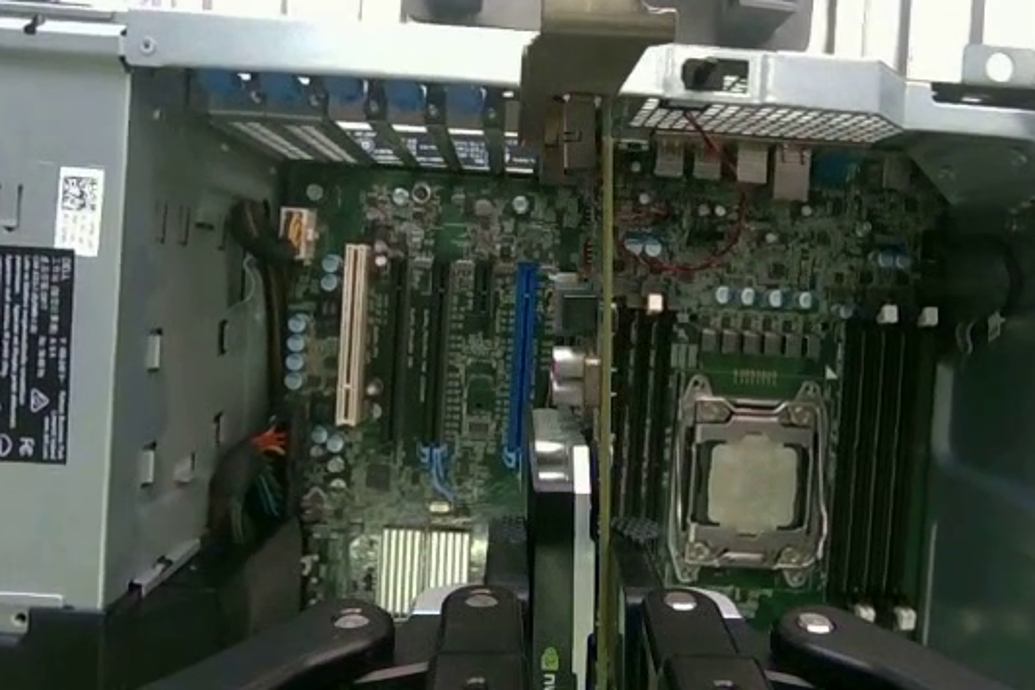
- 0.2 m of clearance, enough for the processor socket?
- Yep
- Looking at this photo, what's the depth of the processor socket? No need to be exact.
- 0.37 m
